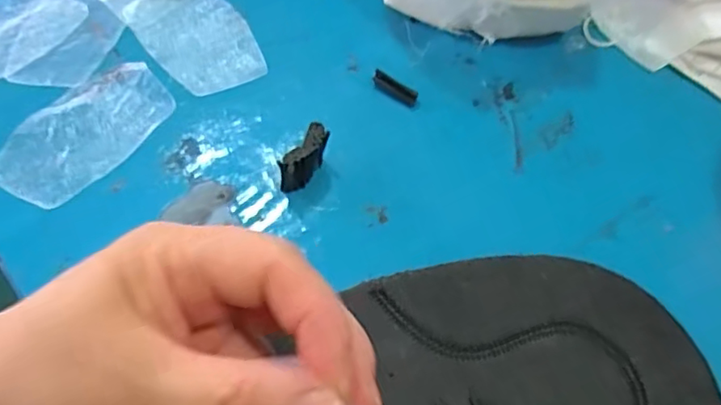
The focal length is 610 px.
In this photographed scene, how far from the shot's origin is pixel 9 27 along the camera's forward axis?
344 millimetres

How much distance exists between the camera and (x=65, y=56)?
0.334m

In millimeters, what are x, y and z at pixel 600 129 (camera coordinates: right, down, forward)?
(125, -38, 318)

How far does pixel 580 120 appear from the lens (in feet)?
1.048

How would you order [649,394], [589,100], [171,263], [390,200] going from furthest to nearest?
[589,100], [390,200], [649,394], [171,263]

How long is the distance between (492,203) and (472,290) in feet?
0.164

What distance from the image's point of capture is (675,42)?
1.100 feet

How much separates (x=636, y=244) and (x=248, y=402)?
206 mm

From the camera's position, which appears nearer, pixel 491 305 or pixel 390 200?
pixel 491 305

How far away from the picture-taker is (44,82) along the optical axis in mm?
325

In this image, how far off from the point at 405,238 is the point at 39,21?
9.67 inches

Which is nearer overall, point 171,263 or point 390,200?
point 171,263

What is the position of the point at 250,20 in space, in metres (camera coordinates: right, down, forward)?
(-0.063, -0.104, 0.349)

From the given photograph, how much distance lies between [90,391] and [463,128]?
0.220 metres

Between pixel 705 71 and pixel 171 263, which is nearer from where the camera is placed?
pixel 171 263

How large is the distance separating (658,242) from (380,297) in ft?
0.442

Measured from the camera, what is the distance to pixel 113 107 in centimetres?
31.5

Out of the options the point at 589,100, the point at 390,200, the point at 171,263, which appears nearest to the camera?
the point at 171,263

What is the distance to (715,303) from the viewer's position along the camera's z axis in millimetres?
269

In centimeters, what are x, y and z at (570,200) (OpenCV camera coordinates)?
(10.1, -0.1, 29.6)

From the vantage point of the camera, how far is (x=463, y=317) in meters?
0.258

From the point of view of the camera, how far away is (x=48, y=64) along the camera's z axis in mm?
331

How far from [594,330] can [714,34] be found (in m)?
0.189
